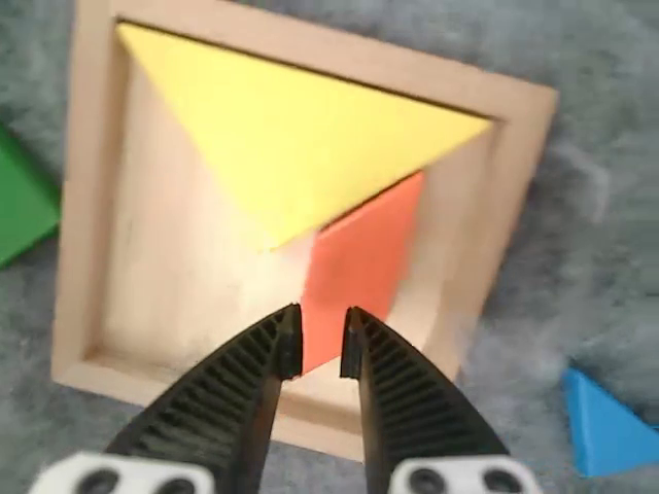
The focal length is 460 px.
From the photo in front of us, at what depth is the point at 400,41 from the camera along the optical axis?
0.123 meters

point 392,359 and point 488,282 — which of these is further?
point 488,282

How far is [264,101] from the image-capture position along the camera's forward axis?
4.76 inches

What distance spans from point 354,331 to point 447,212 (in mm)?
45

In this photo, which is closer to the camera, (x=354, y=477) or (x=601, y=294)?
(x=601, y=294)

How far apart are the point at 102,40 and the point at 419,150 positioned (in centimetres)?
8.6

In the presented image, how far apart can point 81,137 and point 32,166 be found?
0.021m

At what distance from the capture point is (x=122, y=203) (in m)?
0.137

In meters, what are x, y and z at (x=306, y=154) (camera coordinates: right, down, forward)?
(-0.009, -0.025, 0.124)

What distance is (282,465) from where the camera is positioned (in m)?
0.162

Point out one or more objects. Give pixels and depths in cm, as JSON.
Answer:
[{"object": "light blue triangle", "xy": [608, 432], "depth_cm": 14.2}, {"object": "square wooden tray", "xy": [88, 206], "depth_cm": 13.1}, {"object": "yellow triangle", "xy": [288, 144], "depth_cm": 12.4}]

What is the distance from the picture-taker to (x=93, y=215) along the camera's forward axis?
0.133 meters

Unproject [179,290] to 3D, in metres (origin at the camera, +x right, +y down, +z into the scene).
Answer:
(-0.050, 0.013, 0.144)

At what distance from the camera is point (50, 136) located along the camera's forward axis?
0.135 meters

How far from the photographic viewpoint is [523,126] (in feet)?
0.391

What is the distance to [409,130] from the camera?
12.1 centimetres

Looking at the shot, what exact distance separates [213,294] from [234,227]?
2.3 cm
